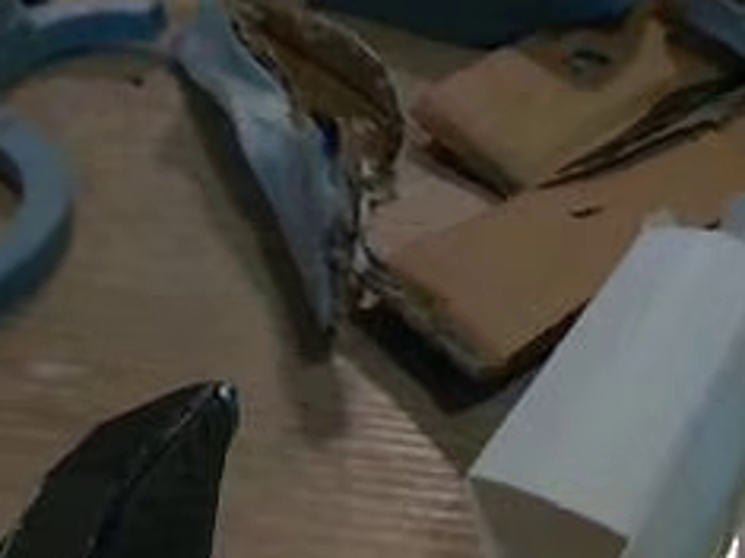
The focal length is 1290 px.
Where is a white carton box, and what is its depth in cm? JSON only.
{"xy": [657, 375], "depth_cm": 22.3}
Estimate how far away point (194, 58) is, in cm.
32.0
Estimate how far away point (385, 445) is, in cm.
24.3
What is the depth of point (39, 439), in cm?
23.8
